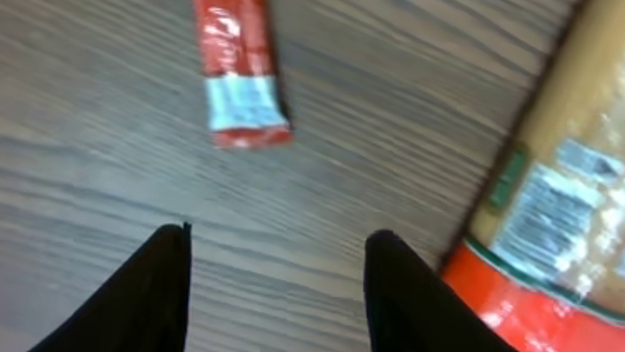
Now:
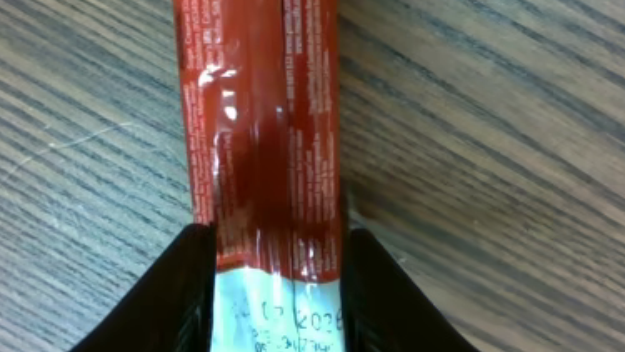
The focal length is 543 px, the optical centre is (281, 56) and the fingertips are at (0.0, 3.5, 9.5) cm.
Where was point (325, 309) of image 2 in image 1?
[267, 89]
